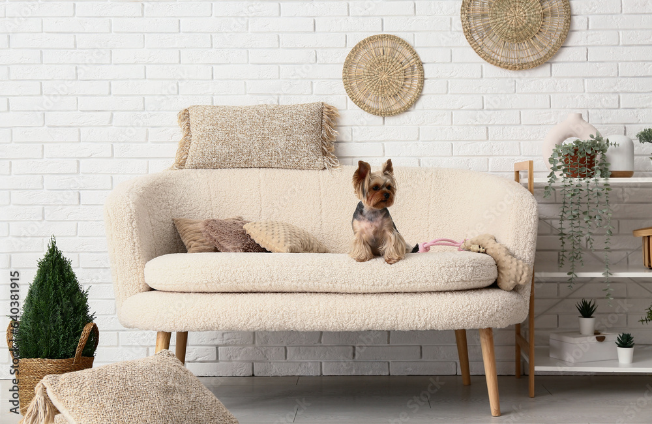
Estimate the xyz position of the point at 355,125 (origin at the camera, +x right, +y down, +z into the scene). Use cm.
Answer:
(15, -44, 262)

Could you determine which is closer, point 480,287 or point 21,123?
point 480,287

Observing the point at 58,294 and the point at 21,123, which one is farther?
the point at 21,123

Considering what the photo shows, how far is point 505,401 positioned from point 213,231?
136 cm

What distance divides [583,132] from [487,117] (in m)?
0.47

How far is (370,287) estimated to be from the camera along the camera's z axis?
5.67ft

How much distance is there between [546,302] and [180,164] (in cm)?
193

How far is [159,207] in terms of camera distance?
84.0 inches

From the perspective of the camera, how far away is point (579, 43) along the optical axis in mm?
2580

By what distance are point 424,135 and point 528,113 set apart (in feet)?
1.75

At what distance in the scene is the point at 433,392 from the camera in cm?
219

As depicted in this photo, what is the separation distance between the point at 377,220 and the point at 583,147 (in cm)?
99

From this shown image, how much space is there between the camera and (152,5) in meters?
2.61

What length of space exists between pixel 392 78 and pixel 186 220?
125cm

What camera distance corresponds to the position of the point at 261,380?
7.97 ft

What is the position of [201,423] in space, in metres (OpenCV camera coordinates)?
(-0.33, 0.56, 1.34)

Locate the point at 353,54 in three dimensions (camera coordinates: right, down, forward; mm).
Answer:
(137, -799, 2594)

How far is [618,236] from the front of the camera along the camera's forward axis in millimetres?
2551

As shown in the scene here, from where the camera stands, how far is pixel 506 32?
2.58 m

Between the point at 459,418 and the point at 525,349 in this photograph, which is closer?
the point at 459,418

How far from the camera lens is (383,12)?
2600 millimetres
